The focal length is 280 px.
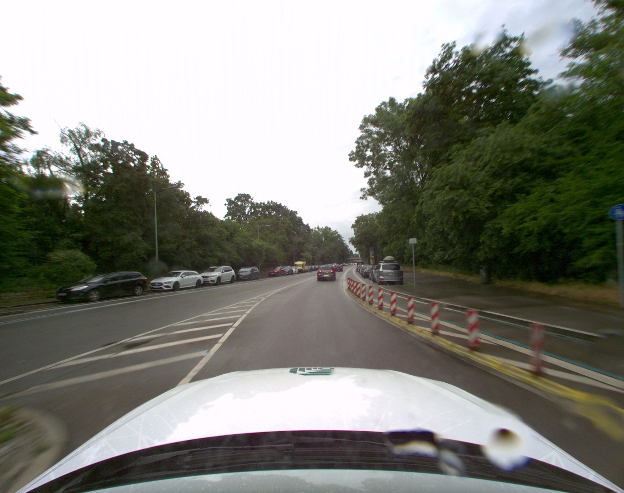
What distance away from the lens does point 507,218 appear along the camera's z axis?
11840 mm

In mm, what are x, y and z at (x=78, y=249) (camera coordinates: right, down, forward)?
(-15574, 185, 18112)

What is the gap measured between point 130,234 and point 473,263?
2376cm

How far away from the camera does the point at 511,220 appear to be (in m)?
11.4

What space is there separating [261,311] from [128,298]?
9.98 meters

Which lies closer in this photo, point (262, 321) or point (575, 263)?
point (262, 321)

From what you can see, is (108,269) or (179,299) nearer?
(179,299)

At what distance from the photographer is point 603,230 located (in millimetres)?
8239

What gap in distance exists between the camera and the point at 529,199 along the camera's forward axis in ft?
35.0

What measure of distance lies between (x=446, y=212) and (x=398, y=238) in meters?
35.8

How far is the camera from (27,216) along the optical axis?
628 inches

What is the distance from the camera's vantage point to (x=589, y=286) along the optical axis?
29.9 feet

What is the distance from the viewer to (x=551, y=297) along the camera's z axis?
1057cm

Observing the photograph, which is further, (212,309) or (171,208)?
(171,208)

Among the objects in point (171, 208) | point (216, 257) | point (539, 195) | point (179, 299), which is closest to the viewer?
point (539, 195)

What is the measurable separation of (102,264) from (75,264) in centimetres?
660

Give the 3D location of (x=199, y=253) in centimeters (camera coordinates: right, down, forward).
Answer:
(-1308, 90, 3183)

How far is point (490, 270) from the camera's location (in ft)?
59.4

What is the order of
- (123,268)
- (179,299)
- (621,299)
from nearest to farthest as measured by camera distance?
(621,299) < (179,299) < (123,268)

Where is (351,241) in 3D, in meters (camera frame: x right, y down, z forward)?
(9.26, -1.03, 65.78)

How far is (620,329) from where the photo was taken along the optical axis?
217 inches

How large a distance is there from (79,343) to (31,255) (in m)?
16.6

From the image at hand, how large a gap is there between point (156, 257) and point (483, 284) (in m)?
25.4
